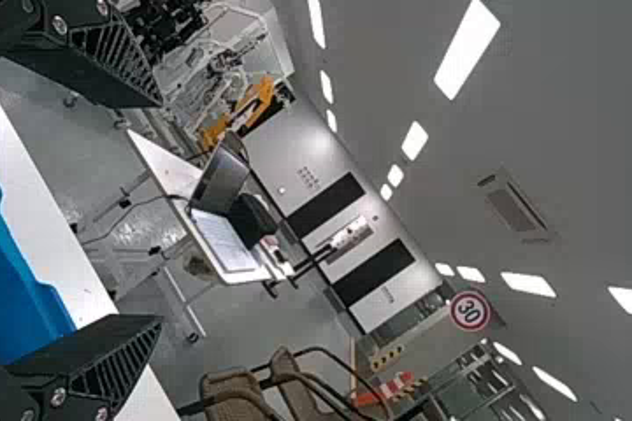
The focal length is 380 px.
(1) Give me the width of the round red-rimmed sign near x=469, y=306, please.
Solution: 18.1 inches
